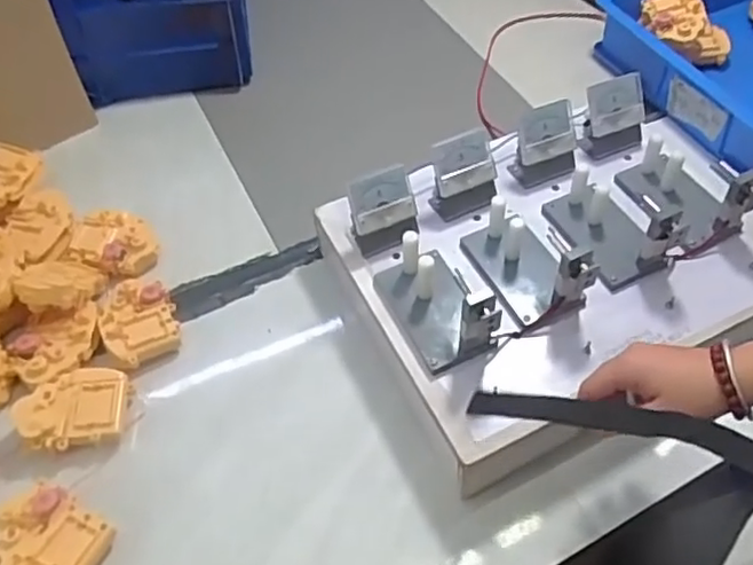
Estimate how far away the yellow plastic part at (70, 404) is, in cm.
66.5
